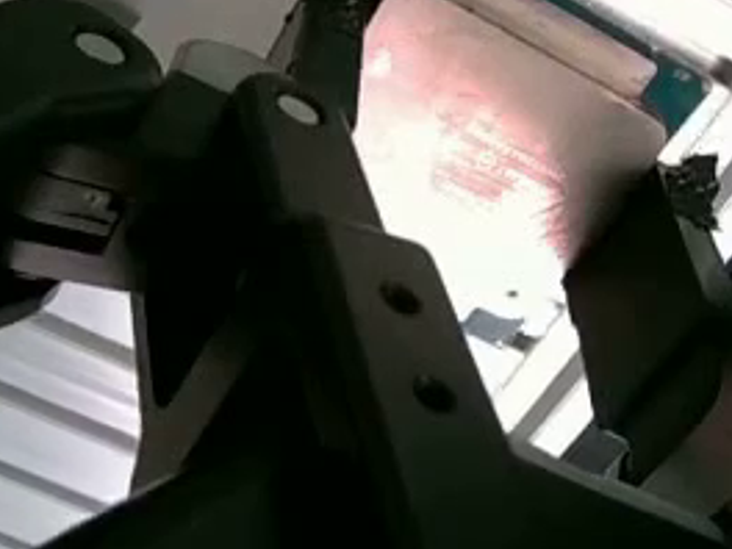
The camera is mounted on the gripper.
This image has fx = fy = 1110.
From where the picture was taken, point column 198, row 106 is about 112 millimetres away.
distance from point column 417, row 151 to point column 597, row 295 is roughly 31 millimetres
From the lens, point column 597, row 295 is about 149 millimetres away.
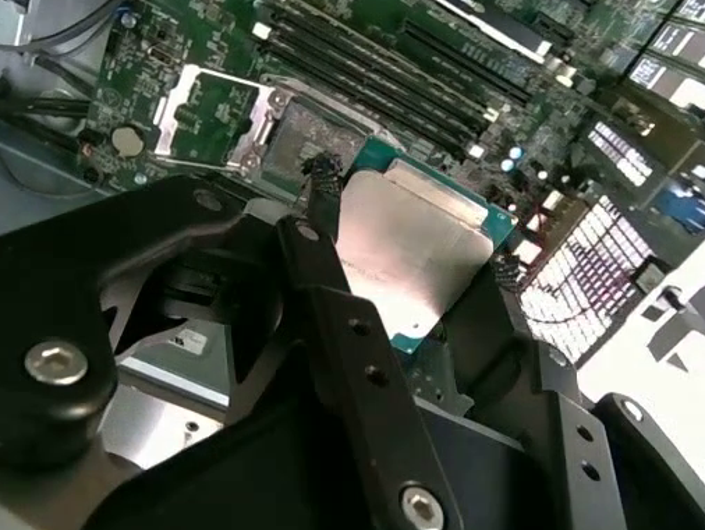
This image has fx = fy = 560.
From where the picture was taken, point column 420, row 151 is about 365 millimetres away.
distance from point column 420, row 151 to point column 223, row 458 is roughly 322 millimetres
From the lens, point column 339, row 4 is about 324 millimetres away.
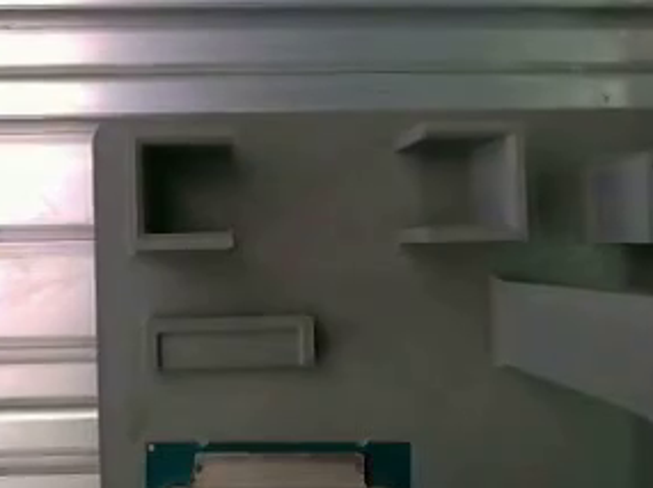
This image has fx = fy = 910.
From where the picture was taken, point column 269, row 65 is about 332 millimetres away.
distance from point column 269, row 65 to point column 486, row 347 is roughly 129 millimetres
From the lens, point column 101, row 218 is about 316 millimetres away.
